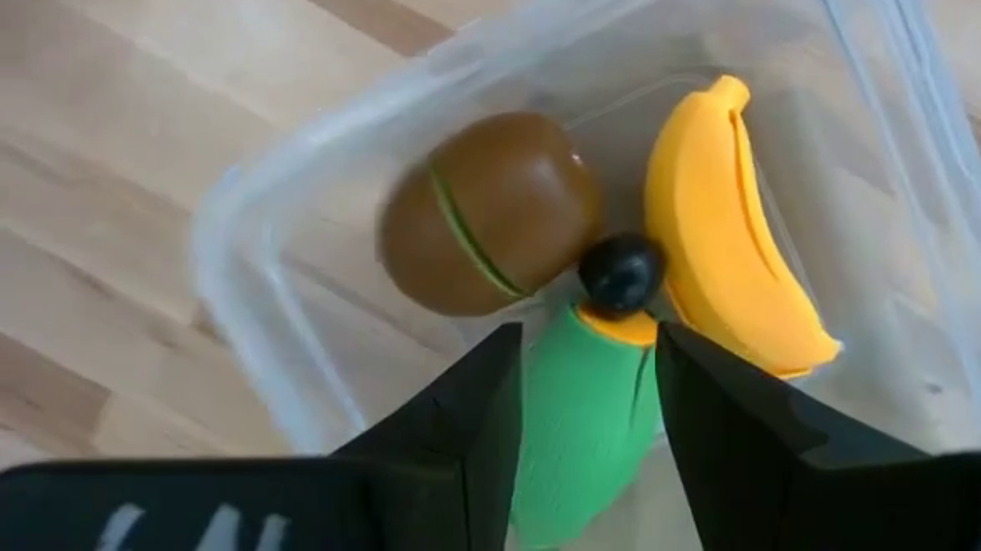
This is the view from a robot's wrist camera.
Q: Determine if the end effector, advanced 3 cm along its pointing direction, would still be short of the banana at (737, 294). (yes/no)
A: yes
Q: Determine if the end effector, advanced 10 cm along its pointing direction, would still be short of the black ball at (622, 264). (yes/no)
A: no
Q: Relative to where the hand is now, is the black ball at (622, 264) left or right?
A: The black ball at (622, 264)? right.
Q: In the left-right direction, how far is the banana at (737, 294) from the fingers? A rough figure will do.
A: Roughly 5 cm to the right.
